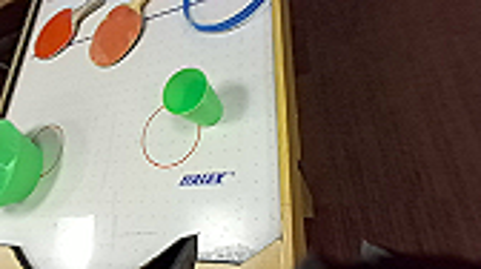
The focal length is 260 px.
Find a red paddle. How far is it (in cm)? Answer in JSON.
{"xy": [58, 30], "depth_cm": 71.2}
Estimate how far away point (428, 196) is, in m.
0.922
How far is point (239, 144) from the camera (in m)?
0.403
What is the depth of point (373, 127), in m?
1.069
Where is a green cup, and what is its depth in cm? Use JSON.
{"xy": [190, 98], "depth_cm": 43.8}
